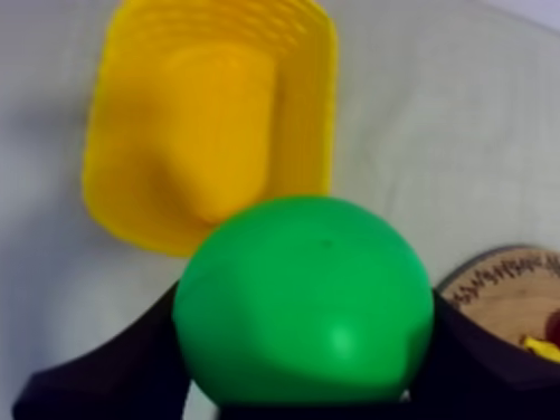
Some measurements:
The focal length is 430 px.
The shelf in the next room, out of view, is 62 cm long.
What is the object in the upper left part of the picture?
It is a yellow basket.
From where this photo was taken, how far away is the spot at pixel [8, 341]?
~40.2 cm
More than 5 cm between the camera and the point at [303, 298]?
Yes
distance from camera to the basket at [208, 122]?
~42.3 cm
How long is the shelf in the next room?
62 cm
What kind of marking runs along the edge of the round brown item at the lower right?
A band of dark, irregular marks
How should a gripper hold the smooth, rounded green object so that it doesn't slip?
Grip it evenly on opposite sides with gentle, steady pressure.
